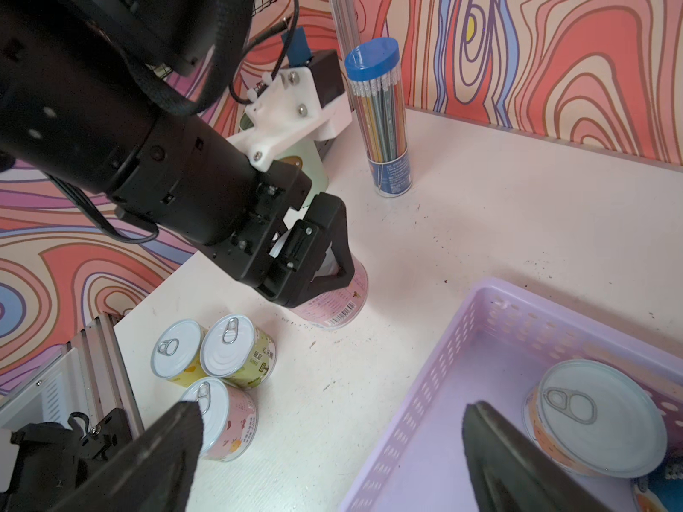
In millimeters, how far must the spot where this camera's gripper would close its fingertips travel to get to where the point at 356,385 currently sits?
267

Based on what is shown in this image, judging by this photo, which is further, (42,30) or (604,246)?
(604,246)

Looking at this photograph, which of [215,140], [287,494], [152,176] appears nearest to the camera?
[152,176]

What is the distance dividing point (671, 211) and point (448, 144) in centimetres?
30.7

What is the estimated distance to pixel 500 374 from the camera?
310 millimetres

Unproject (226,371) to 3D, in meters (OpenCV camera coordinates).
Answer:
(-0.136, 0.127, 0.336)

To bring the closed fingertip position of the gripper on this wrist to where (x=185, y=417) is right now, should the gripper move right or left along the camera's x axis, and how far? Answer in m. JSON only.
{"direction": "left", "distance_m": 0.045}

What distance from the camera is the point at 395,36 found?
59.0 cm

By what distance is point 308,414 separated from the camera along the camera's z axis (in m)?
0.342

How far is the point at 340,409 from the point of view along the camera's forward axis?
335mm

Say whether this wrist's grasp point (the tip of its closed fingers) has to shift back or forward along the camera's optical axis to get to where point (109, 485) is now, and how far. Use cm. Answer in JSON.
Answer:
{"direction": "back", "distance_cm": 3.5}

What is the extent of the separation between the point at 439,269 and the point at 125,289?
0.581 m

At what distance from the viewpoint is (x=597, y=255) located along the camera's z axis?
0.353m

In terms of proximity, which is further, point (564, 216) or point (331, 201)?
point (564, 216)

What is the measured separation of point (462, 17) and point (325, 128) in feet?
1.467

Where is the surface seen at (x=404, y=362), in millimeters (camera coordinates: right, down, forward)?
(75, 118, 345)

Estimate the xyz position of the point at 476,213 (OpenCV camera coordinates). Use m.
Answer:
(0.203, -0.059, 0.434)

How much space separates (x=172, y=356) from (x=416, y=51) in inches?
25.95

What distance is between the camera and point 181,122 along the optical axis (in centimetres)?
13.3

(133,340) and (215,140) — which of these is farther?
(133,340)

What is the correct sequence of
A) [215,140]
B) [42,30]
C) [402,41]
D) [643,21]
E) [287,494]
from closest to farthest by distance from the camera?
[42,30]
[215,140]
[287,494]
[643,21]
[402,41]

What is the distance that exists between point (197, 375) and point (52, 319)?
34.7 centimetres

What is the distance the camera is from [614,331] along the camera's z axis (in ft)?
0.777

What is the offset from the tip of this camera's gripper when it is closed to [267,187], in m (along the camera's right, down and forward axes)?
(-0.042, -0.088, 0.073)

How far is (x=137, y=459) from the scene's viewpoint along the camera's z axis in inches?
2.65

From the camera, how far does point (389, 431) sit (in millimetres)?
237

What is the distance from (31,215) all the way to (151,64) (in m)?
0.516
